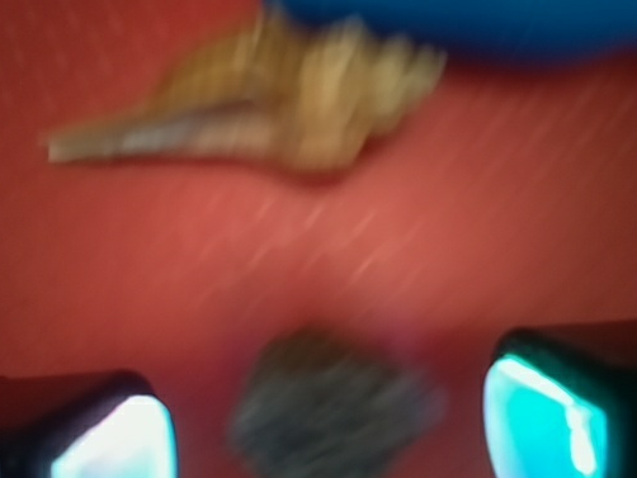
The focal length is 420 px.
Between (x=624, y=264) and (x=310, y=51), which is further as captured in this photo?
(x=624, y=264)

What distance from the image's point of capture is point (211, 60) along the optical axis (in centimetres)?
7.3

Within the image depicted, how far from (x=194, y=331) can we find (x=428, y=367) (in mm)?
55

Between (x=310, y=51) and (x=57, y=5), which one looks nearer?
(x=310, y=51)

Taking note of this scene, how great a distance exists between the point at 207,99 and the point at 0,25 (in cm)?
7.2

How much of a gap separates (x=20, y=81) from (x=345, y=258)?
0.297ft

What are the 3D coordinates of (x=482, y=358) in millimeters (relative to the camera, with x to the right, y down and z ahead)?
(39, 28, 97)

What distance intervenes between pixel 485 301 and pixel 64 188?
0.339ft

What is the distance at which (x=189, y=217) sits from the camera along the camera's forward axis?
9.8 centimetres

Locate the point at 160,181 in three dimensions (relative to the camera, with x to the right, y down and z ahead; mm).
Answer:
(-37, -13, 98)

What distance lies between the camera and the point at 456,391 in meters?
0.096

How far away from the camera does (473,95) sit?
0.101 m

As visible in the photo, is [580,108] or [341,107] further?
[580,108]

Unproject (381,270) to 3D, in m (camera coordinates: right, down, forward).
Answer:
(0.015, 0.007, 0.098)

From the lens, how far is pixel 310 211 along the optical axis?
0.323ft

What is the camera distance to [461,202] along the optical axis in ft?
0.327

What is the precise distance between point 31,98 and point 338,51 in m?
0.078

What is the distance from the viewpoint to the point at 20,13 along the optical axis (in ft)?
0.329

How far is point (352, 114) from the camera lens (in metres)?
0.074

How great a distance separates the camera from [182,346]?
95mm
